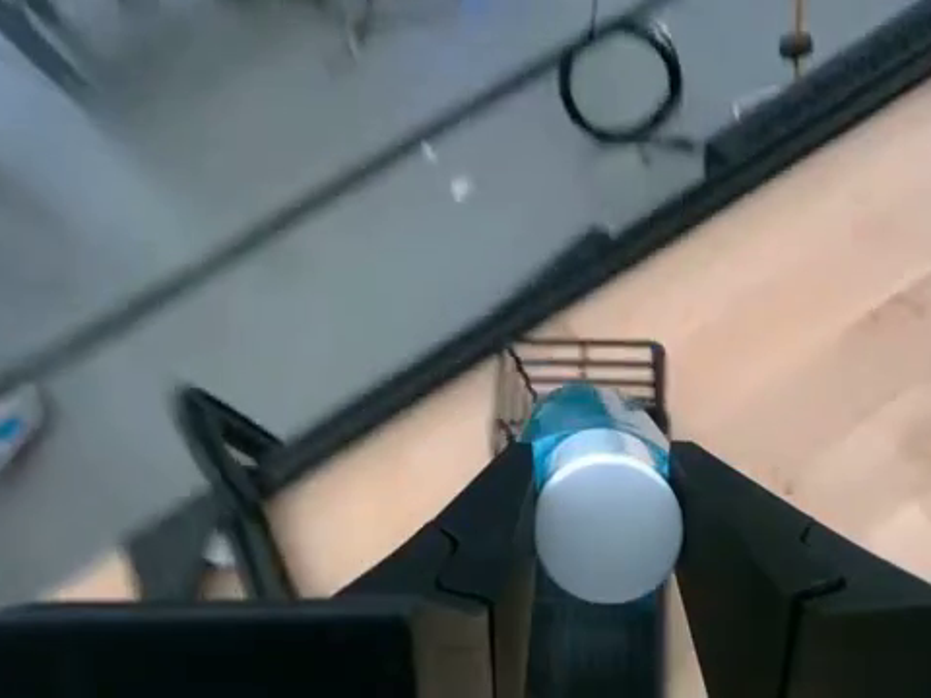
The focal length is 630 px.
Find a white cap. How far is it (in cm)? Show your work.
Position in the image: (606, 507)
Opposite edges: (609, 429), (609, 602)
Size in pixels = 602 − 429 = 173 px
True size ≈ 2.5 cm
Distance from the camera = focal length × true size ÷ size in pixels = 630 × 2.5 ÷ 173 = 9.1 cm
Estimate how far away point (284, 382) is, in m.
1.45
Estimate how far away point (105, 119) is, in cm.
200.6
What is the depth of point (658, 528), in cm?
8.9
